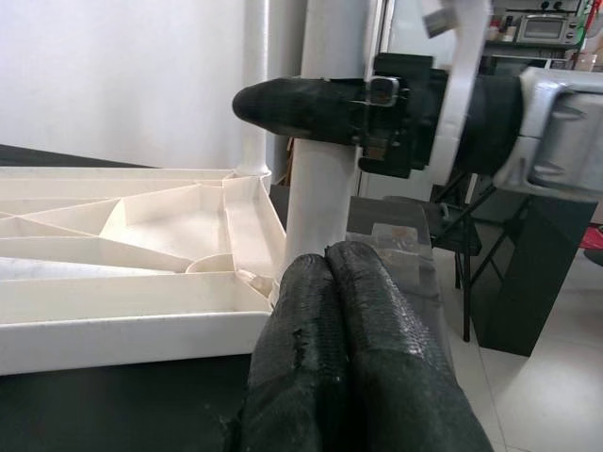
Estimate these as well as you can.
<question>How far apart are point (361, 70) and point (548, 170) in real space, point to point in mm?</question>
<answer>Close to 99 mm.</answer>
<question>How far apart are point (480, 133) and point (203, 205) in real space, point to point in mm?</question>
<answer>Close to 310 mm.</answer>
<question>How far apart are point (255, 119) and point (566, 104) in real space, point to point in mm?</question>
<answer>Close to 140 mm.</answer>
<question>Give the depth of point (480, 133) relative to the camera. Answer in mm.</question>
<answer>The camera is 176 mm from point (480, 133).</answer>
<question>I'm trying to figure out how much farther back point (44, 265) is than point (548, 170). Any idea in mm?</question>
<answer>91 mm behind.</answer>
<question>Need the farther of point (566, 104) and point (203, 205) from the camera.</question>
<answer>That's point (203, 205).</answer>
<question>depth from camera for point (255, 119)
Answer in mm.</question>
<answer>Its depth is about 190 mm.</answer>
